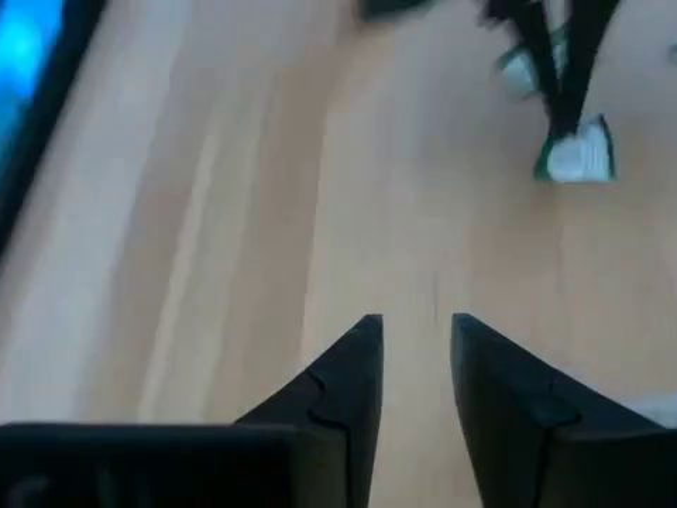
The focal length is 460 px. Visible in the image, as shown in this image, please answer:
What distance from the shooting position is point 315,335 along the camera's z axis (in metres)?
0.250

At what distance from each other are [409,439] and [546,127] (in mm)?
189

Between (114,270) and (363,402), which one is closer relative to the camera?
(363,402)

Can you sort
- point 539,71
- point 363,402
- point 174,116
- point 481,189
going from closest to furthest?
1. point 363,402
2. point 539,71
3. point 481,189
4. point 174,116

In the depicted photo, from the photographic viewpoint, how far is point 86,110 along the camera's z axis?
41.2 centimetres

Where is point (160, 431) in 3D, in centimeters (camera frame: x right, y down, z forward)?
(-1.4, 1.4, 3.7)

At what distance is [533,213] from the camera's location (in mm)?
238

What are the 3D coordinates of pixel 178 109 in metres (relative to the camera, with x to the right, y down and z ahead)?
(-0.126, -0.114, 0.373)

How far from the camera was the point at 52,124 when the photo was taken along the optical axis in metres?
0.415

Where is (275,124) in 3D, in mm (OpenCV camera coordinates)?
(-44, -92, 330)

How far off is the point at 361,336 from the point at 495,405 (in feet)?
0.093

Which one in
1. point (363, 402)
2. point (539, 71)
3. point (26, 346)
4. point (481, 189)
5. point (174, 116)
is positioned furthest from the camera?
point (174, 116)

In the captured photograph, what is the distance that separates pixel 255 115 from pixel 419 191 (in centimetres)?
14.6

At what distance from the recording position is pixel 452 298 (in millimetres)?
234

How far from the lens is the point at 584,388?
6.6 centimetres

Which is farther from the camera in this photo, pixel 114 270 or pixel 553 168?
pixel 114 270

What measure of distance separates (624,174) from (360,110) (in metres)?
0.167

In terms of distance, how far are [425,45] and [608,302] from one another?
21.3 cm

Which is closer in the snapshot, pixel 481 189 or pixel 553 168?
pixel 553 168

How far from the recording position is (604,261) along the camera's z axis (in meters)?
0.215

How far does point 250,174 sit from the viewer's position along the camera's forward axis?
31.7cm

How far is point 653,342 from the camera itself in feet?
0.633

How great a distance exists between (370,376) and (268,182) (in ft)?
0.820
